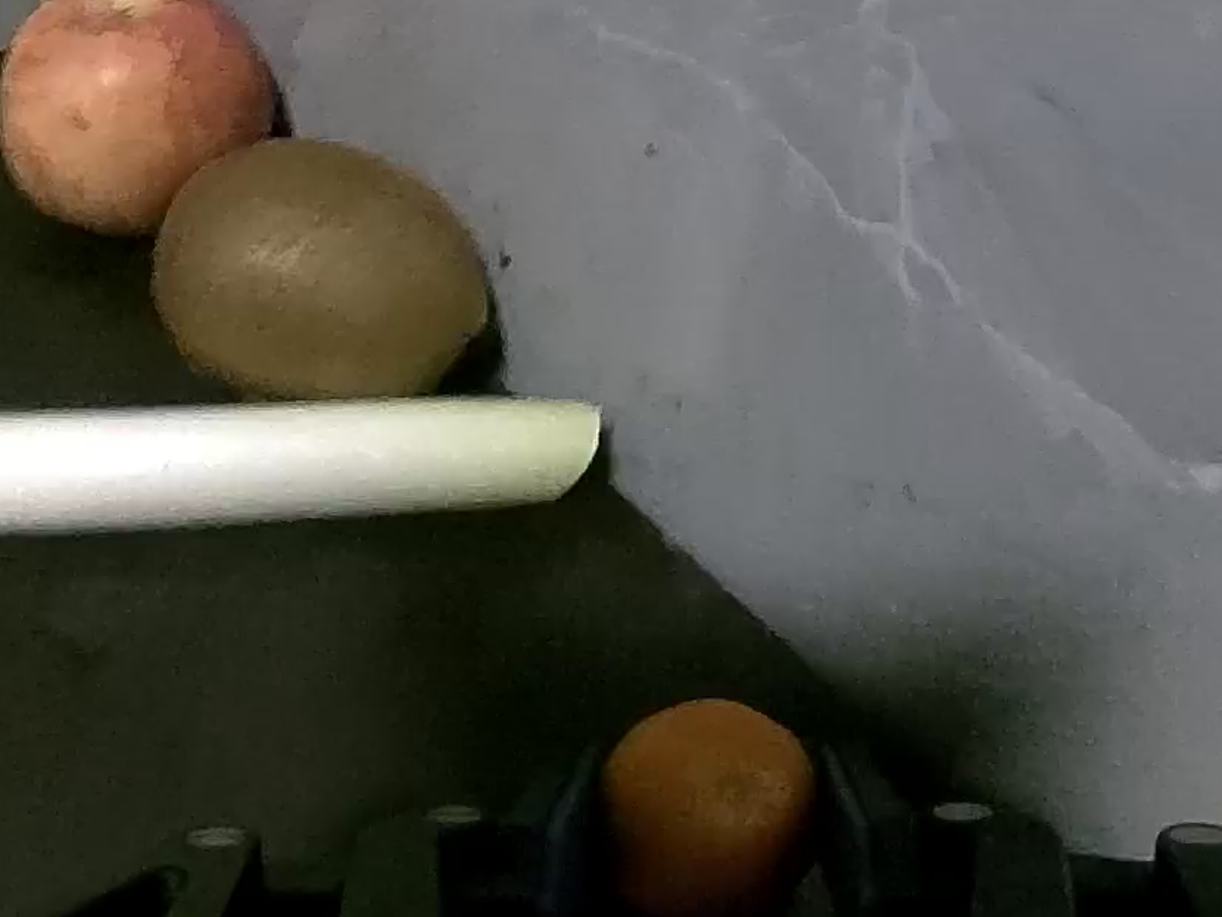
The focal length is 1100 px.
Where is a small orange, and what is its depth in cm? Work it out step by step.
Location: (710, 799)
Endpoints: (610, 828), (815, 792)
Size in the image = √((815 - 610)² + (828 - 792)²) = 208 px
True size ≈ 2.7 cm
Depth = focal length · true size / size in the image = 1100 · 2.7 / 208 = 14.3 cm
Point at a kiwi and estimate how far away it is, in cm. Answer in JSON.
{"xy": [320, 268], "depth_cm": 17.9}
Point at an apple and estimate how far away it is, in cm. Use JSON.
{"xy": [136, 99], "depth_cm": 19.3}
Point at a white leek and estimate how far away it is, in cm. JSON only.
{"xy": [49, 462], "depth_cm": 16.4}
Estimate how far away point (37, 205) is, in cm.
20.4
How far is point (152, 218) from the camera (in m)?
0.210
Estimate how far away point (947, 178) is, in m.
0.132
